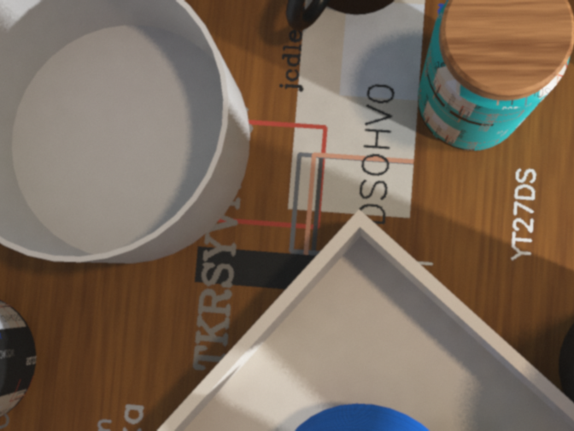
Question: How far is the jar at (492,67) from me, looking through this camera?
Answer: ~371 millimetres

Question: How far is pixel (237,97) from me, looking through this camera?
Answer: ~477 millimetres

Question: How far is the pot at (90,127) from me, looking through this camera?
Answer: ~534 millimetres

